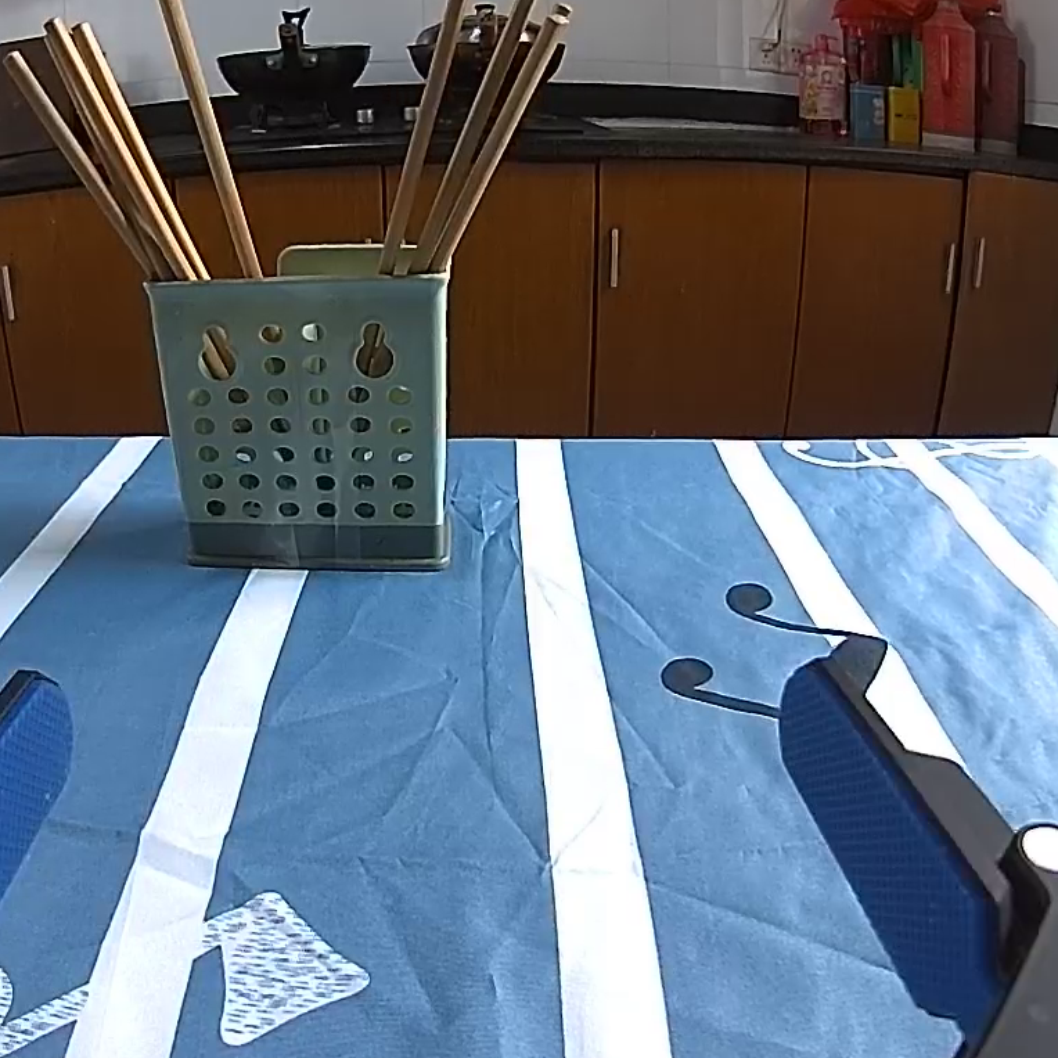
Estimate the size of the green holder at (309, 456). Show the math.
Real span ≈ 15.6 cm
Edges: (296, 247), (298, 568)
Span in pixels = √((298 - 296)² + (568 - 247)²) = 321 px
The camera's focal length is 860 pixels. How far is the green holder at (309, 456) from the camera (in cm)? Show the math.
Depth = focal length · real span / span in pixels = 860 · 15.6 / 321 = 41.8 cm
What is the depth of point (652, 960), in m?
0.201
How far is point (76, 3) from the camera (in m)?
1.813
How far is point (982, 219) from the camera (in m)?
1.466
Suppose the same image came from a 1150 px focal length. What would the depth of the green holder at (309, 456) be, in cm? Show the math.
Depth = focal length · real span / span in pixels = 1150 · 15.6 / 321 = 55.9 cm
